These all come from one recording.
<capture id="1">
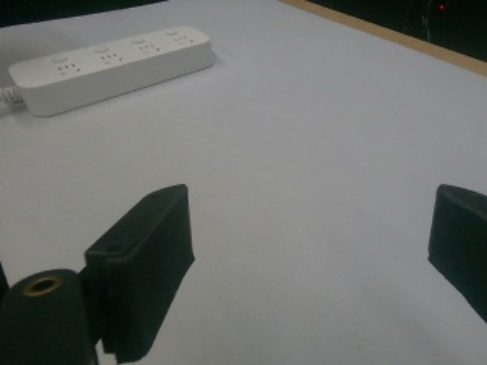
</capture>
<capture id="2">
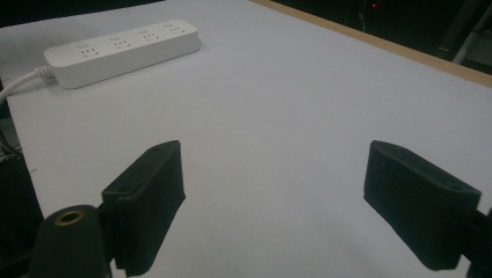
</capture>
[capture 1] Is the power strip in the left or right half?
left

